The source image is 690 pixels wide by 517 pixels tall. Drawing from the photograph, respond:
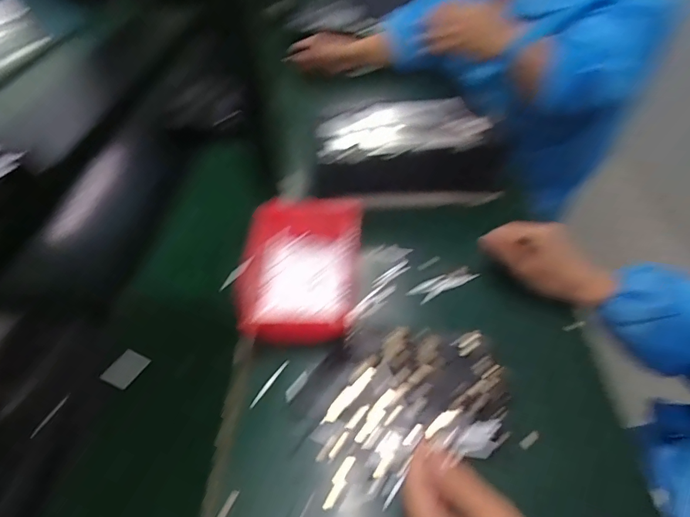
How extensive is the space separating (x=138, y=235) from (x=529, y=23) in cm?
75.5

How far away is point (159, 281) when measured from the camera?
0.793 m

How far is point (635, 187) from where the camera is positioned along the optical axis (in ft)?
2.816

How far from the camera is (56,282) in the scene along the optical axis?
730mm

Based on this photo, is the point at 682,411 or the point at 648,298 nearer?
the point at 648,298

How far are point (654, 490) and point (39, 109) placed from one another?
151.1 cm

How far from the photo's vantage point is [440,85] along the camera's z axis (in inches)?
32.72

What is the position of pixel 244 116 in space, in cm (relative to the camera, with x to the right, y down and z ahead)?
(-17.6, -24.9, 77.0)

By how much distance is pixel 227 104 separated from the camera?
79.2 centimetres

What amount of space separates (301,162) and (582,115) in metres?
0.450

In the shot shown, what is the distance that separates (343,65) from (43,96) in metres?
0.844

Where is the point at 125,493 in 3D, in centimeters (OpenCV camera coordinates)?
(-17.1, 18.4, 34.3)

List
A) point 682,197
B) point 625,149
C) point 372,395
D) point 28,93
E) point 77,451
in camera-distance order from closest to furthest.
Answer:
point 77,451 < point 372,395 < point 625,149 < point 682,197 < point 28,93

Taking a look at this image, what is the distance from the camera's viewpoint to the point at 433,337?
45.8cm

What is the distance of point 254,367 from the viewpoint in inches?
16.60

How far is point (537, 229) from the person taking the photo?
0.491 metres

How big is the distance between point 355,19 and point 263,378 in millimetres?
1111

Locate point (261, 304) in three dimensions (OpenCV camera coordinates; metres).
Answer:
(-0.091, 0.051, 0.484)

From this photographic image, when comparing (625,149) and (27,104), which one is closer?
(625,149)

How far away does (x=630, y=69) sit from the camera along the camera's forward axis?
59.4 cm

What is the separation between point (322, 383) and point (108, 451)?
0.185 metres

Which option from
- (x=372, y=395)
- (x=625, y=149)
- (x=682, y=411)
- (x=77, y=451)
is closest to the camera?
(x=77, y=451)

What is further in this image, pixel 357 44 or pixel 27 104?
pixel 27 104
